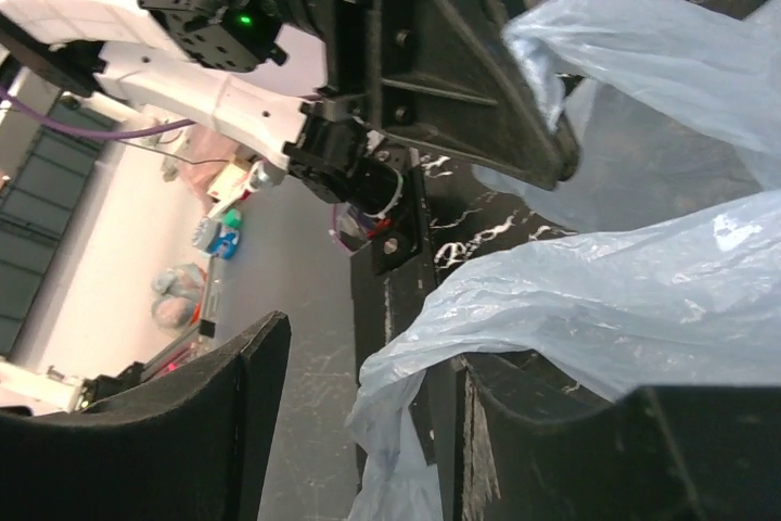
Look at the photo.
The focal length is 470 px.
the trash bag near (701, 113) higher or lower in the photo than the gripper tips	higher
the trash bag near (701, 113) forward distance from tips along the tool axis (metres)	0.065
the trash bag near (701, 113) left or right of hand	right
